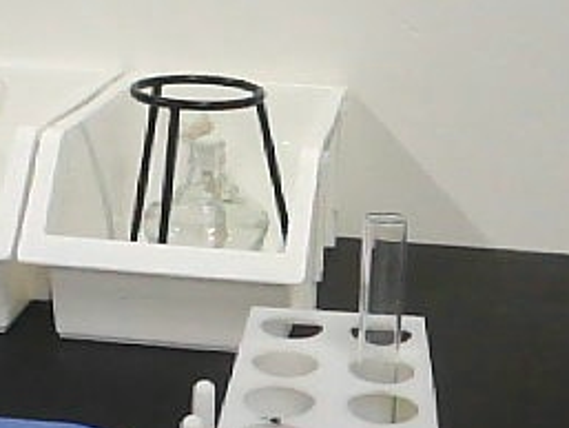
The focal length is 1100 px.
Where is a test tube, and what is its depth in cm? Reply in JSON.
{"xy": [386, 227], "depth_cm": 37.1}
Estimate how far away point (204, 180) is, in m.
0.661
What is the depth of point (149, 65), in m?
0.778
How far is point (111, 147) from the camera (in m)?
0.701
